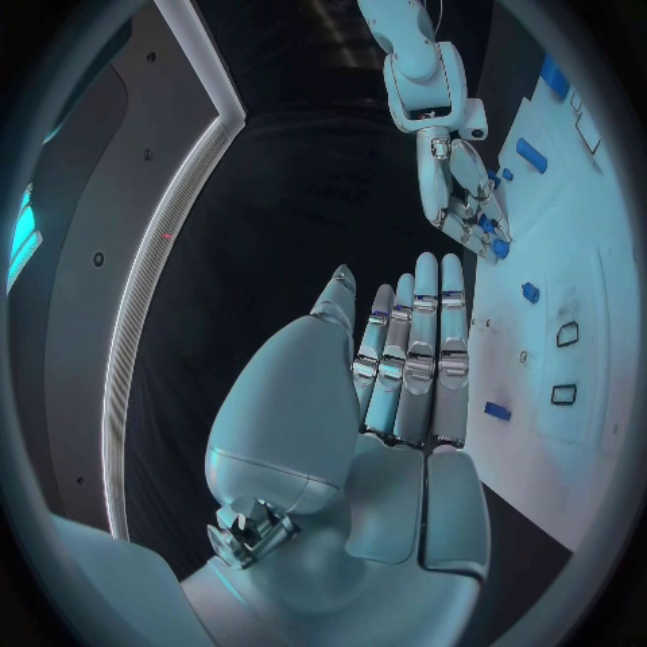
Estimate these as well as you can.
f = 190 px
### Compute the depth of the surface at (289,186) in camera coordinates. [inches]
Its depth is about 28.7 inches.

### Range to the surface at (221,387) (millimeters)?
The depth is 634 millimeters.

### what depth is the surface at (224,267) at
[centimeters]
71.5 centimeters or so.

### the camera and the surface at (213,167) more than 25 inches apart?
Yep

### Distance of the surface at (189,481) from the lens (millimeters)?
Estimated at 584 millimeters.

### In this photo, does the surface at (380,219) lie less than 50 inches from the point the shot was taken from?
Yep

